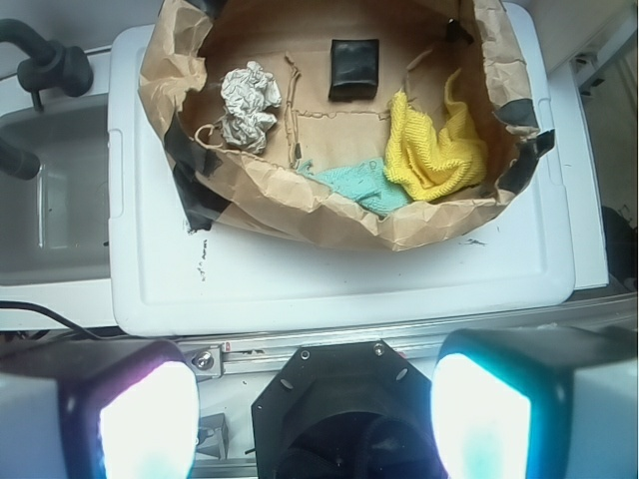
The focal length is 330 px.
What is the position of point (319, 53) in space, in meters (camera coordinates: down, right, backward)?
(-0.181, 0.016, -0.305)

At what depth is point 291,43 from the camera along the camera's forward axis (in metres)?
0.306

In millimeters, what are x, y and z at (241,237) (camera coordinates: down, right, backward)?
(-7, -56, -299)

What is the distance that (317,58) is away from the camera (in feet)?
1.001

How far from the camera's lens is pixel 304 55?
306 mm

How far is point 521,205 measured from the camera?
29.9cm

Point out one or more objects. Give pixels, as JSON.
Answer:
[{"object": "metal rail", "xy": [252, 364]}, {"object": "black hexagonal plate", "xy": [339, 373]}, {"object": "box", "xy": [353, 68]}]

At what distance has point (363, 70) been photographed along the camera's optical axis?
0.290 metres

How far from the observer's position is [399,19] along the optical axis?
29.6cm

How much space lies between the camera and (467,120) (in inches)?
10.30

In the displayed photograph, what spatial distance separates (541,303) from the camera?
28.9cm
